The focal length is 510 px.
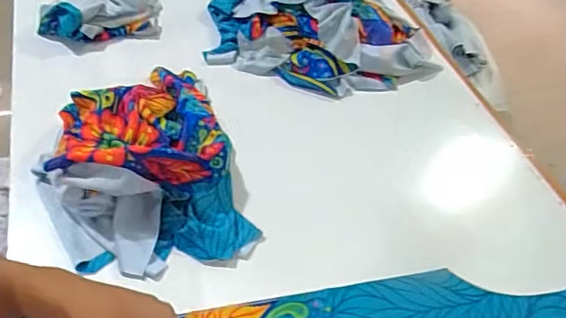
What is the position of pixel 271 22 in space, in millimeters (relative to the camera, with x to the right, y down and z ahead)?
(-20, -243, 898)

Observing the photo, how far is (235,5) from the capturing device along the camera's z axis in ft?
3.084

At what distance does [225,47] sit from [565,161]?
1754 mm

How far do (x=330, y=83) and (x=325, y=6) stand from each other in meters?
0.131

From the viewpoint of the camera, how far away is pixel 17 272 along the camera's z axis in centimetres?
38.8

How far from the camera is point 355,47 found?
87.5 cm

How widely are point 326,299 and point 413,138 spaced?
35.8 centimetres

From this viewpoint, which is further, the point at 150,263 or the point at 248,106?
the point at 248,106

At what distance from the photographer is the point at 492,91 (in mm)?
1458

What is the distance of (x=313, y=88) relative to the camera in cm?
88.0

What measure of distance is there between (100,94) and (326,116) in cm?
37.6

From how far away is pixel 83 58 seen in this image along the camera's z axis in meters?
0.889

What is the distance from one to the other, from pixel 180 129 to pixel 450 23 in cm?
95.0

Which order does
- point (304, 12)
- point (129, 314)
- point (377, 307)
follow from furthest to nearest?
point (304, 12)
point (377, 307)
point (129, 314)

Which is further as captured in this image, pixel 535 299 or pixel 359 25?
pixel 359 25

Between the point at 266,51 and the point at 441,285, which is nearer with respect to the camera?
the point at 441,285

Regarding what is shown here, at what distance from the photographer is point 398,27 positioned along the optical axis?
0.968m

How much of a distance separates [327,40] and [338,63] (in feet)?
0.141

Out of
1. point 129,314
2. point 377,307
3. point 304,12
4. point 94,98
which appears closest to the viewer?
point 129,314

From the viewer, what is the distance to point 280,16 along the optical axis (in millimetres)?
895

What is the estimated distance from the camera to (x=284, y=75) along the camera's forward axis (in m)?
0.879

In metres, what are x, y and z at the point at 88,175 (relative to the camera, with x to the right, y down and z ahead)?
(-0.238, 0.020, 0.624)

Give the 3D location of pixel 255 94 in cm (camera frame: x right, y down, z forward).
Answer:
(-4.9, -11.4, 89.0)
